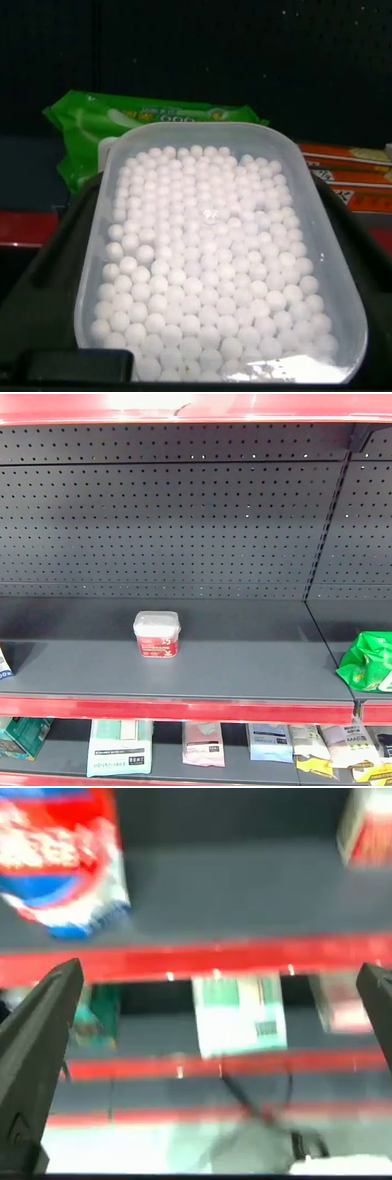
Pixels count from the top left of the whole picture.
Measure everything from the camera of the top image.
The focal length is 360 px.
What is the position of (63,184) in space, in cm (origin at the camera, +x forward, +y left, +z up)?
(41.0, 15.7, 1.3)

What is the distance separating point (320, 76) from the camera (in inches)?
25.39

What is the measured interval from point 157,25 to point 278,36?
0.197 meters

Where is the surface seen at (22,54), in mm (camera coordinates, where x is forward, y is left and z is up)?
(555, 280, 228)

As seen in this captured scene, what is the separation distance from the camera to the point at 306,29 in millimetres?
592

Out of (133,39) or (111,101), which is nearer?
(111,101)

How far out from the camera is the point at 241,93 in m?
0.644

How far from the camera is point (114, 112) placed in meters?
0.338

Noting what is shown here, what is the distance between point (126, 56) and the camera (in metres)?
0.582

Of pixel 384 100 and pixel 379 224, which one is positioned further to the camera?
pixel 384 100

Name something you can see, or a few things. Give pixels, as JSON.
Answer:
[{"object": "clear plastic tub", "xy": [208, 261]}, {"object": "green wipes pack", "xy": [142, 118]}]

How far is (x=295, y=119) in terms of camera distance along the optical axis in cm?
68.9

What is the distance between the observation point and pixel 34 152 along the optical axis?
17.59 inches

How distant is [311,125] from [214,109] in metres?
0.374

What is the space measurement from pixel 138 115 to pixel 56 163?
0.497 ft

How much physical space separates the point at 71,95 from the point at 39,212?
0.129m

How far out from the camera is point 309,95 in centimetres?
66.4

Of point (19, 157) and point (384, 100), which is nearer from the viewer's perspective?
point (19, 157)
